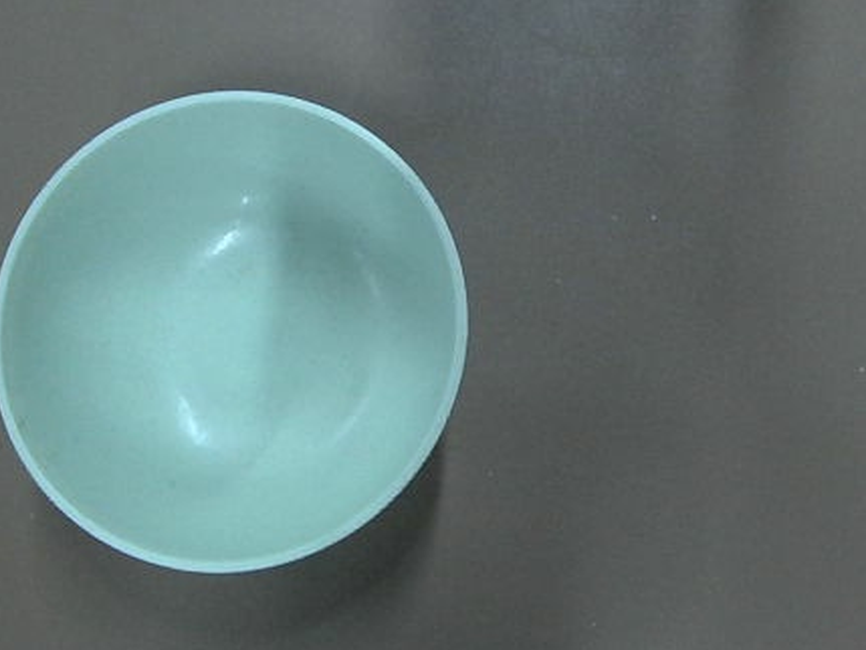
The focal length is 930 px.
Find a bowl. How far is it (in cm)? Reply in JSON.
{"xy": [229, 311], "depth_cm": 31.1}
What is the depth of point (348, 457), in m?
0.292
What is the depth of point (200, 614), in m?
0.302
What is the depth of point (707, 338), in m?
0.304
